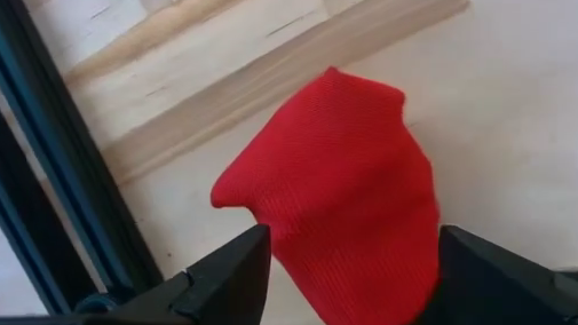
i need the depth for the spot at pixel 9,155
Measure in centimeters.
Looks like 22.3 centimeters.
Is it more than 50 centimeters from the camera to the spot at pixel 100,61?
no
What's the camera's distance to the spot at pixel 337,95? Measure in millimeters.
Somewhere near 127 millimeters.
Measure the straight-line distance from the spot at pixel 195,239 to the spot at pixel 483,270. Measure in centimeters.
Around 16.4 centimeters.
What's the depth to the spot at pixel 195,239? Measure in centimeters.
Depth: 21.0 centimeters.
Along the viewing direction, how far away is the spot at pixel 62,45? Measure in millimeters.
That's 214 millimeters.
